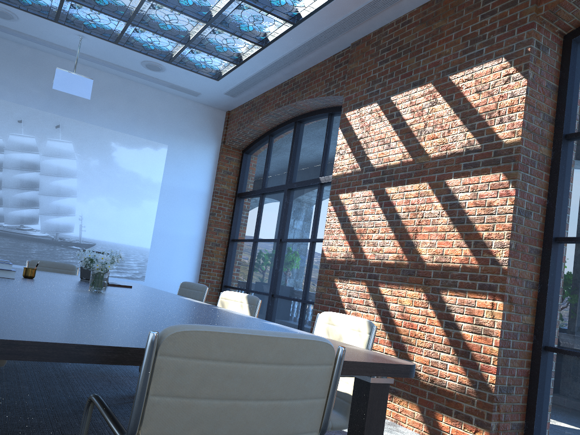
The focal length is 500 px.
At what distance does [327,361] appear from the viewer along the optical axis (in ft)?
4.50

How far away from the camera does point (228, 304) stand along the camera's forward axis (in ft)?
13.8

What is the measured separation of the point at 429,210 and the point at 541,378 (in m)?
1.60

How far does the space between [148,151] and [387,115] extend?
15.5 ft

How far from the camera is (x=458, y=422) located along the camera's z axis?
3.81 meters

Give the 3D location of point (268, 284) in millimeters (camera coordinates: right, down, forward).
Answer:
(-335, 715, 7710)

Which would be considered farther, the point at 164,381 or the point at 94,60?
the point at 94,60

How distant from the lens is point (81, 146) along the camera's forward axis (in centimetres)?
791

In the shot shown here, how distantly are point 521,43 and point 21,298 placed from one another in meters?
3.89

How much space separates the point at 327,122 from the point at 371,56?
58.9 inches

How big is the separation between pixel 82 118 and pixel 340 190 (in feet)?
15.3

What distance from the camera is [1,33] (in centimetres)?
721

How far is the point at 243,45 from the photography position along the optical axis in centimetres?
650

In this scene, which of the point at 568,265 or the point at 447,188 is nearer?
the point at 568,265

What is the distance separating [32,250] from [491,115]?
662cm

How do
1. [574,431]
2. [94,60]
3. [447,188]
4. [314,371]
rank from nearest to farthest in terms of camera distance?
[314,371] < [574,431] < [447,188] < [94,60]

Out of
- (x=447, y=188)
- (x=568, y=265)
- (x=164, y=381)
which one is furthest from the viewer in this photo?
(x=447, y=188)

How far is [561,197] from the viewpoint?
3.91 metres

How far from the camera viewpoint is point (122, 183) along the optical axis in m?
8.23

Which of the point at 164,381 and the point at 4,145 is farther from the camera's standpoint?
the point at 4,145

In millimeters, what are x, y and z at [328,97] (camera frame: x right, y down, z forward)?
(493, -1777, 6380)

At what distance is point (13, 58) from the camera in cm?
744

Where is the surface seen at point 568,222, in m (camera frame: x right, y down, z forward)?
(2.13, -0.12, 3.85)
